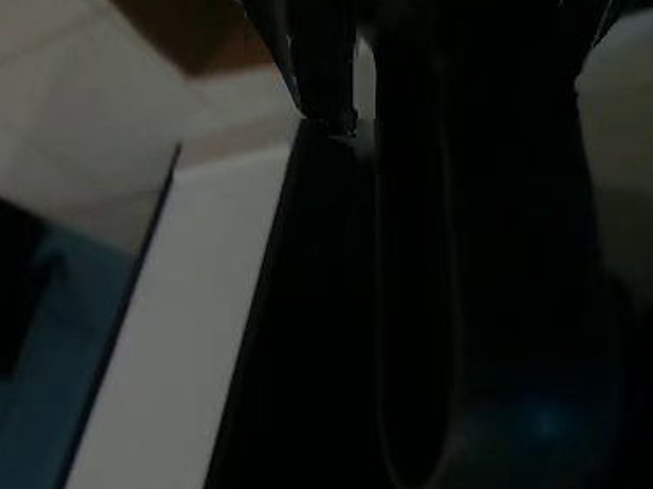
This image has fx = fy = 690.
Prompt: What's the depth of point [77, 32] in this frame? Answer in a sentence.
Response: Point [77, 32] is at a depth of 99.8 centimetres.

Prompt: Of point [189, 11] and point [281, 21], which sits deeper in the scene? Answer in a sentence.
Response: Out of point [189, 11] and point [281, 21], the one further from the camera is point [189, 11].

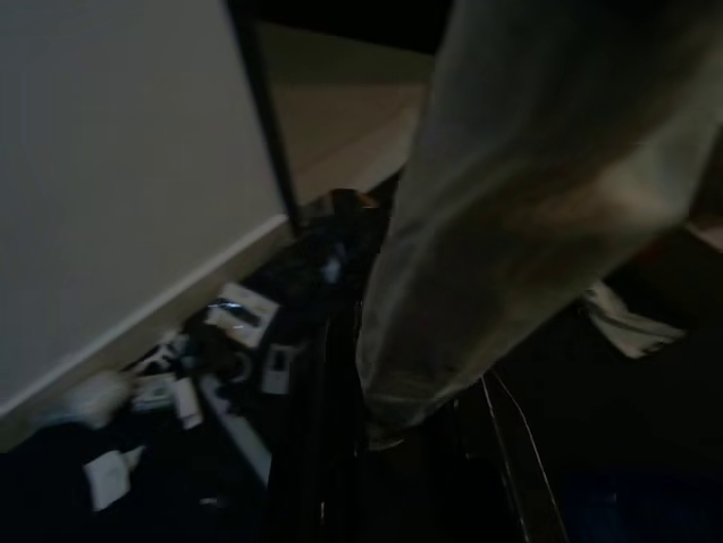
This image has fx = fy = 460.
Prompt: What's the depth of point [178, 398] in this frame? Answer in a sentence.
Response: Point [178, 398] is at a depth of 66.8 centimetres.

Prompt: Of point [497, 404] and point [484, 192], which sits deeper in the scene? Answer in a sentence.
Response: Out of point [497, 404] and point [484, 192], the one further from the camera is point [497, 404].

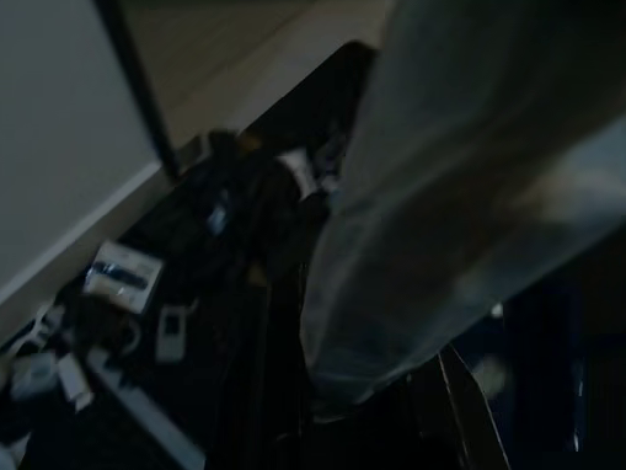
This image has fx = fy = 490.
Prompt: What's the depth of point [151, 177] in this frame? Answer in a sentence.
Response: Point [151, 177] is at a depth of 75.0 centimetres.

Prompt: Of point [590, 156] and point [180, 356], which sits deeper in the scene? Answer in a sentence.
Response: Out of point [590, 156] and point [180, 356], the one further from the camera is point [180, 356].

